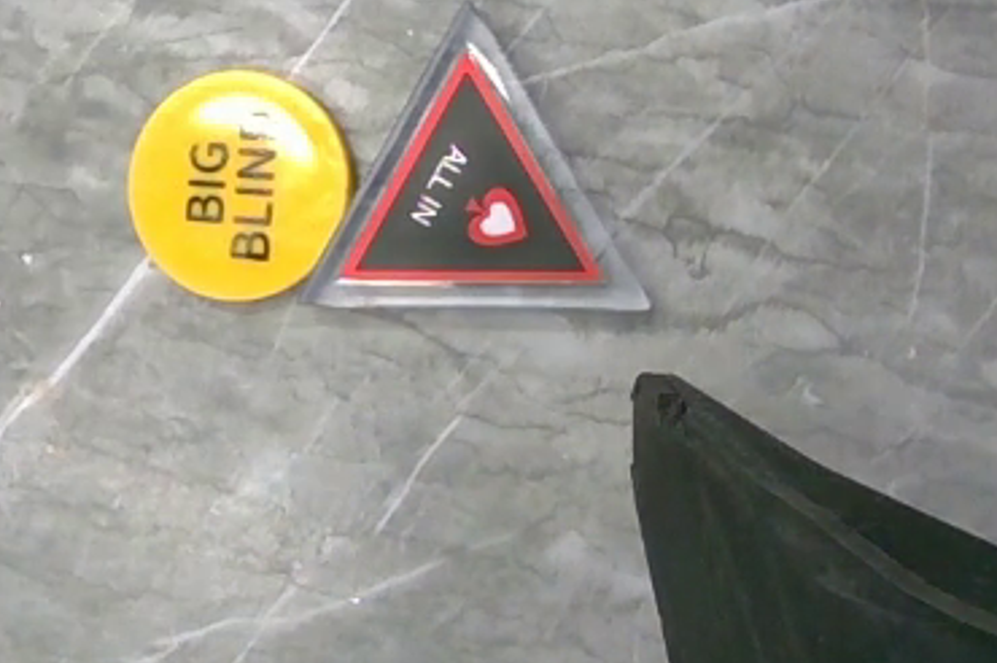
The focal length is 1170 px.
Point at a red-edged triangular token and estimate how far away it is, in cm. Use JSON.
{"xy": [475, 233], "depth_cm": 23.7}
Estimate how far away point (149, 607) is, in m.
0.263
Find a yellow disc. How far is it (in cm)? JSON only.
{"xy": [238, 157], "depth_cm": 25.3}
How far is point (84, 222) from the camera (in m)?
0.267
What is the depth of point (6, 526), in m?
0.271
